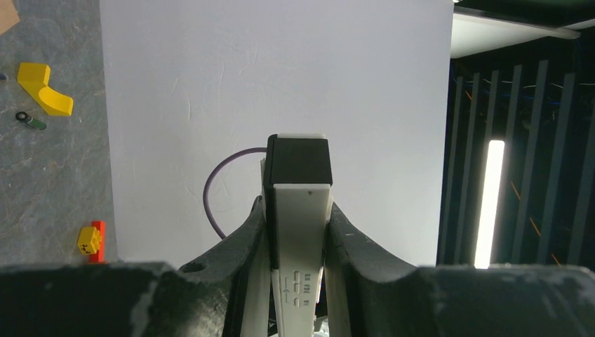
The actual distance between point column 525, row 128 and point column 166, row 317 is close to 238.0 centimetres.
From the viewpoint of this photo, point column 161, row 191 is 72.6 centimetres away.
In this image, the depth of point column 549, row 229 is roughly 168.9 centimetres.
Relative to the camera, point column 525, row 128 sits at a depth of 191.4 centimetres.
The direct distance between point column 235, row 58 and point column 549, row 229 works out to 192.3 centimetres.
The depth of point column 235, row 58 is 73.8 centimetres.
